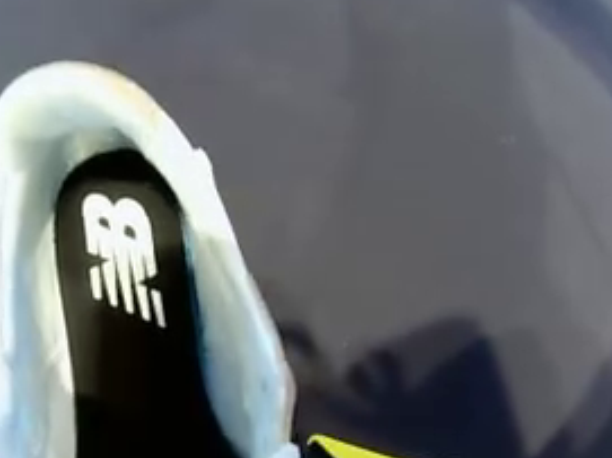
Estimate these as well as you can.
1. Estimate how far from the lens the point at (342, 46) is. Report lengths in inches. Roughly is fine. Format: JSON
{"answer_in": 11}
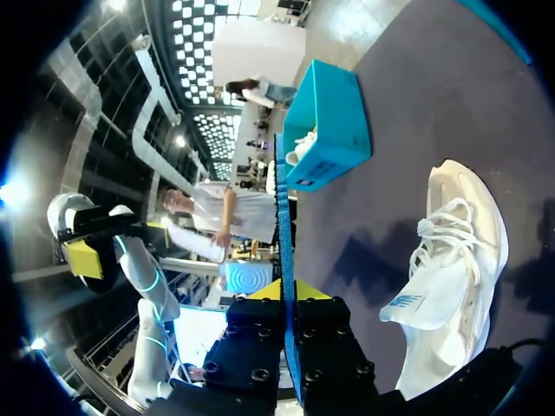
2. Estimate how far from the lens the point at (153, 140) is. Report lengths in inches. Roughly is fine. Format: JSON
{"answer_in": 181}
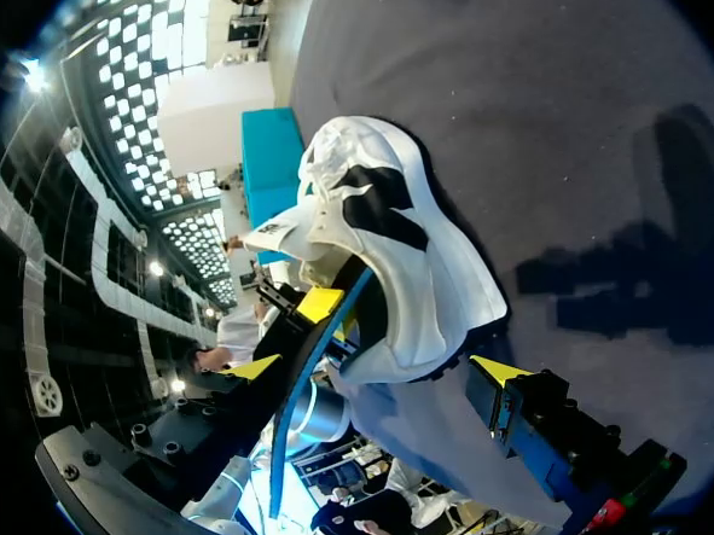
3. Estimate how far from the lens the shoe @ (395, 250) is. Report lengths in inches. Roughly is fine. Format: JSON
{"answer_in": 6}
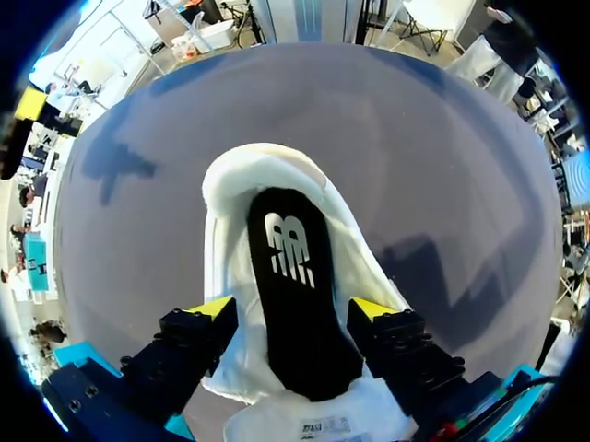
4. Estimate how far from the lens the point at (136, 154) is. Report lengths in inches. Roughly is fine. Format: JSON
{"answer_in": 9}
